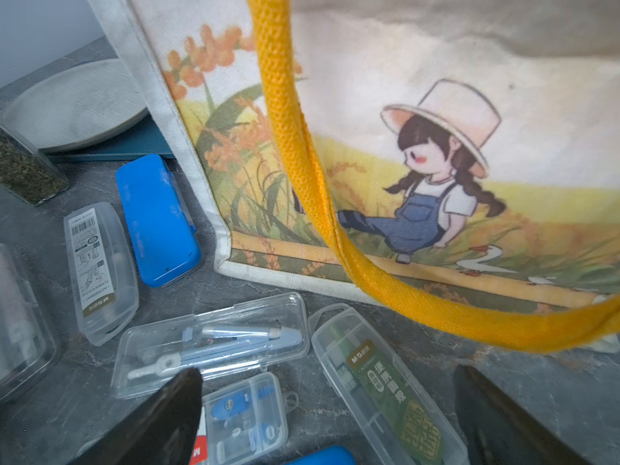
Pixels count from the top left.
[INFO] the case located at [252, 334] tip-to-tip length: 14.9 cm
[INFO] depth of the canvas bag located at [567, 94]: 8.9 cm
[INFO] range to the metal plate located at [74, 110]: 36.3 cm
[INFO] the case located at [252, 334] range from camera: 19.2 cm
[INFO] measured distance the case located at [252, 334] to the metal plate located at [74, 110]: 41.5 cm
